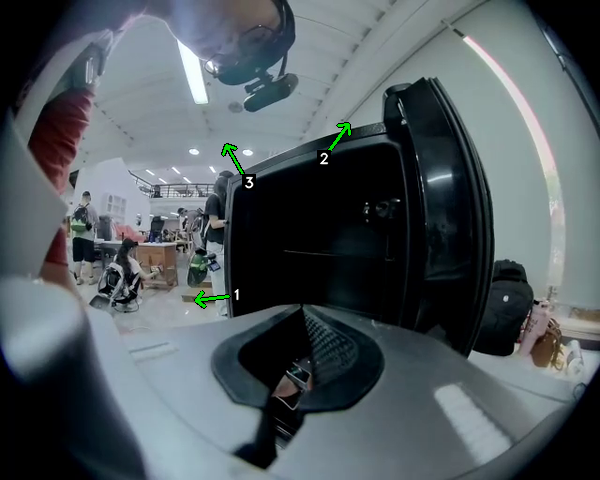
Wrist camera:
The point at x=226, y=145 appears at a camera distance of 2.26 m.
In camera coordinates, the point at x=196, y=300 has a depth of 1.59 m.
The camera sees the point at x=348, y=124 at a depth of 1.57 m.
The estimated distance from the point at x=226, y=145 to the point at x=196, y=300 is 2.74 m.
